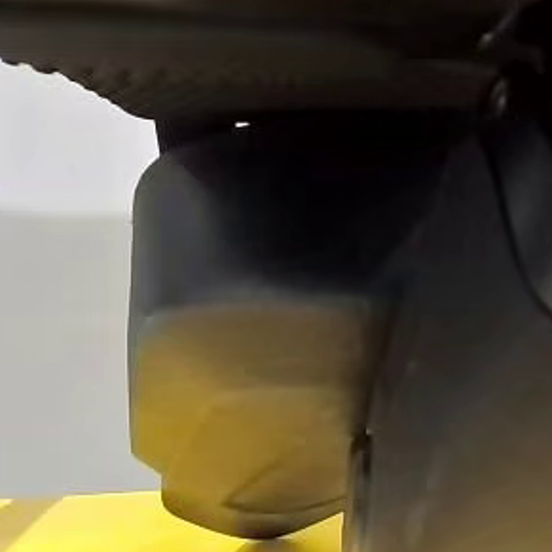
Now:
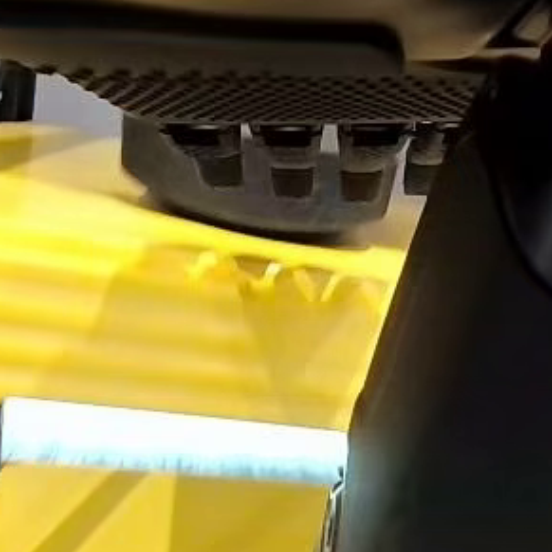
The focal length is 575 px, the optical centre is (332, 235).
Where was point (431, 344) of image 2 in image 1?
on the gripper
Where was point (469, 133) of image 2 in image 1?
on the gripper
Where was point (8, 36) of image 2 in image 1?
on the gripper
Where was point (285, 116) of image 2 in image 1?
on the gripper
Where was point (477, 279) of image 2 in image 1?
on the gripper
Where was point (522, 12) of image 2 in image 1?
on the gripper
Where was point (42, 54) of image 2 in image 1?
on the gripper
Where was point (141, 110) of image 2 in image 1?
on the gripper
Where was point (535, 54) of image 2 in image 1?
on the gripper
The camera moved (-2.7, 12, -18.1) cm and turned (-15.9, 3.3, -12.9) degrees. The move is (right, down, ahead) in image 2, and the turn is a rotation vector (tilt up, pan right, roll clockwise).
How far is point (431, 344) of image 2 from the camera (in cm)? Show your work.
In image 1: it moves with the camera, so can't triangulate
Estimated depth ≈ 6.8 cm
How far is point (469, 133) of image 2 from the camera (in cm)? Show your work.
In image 1: it moves with the camera, so can't triangulate
Estimated depth ≈ 6.7 cm
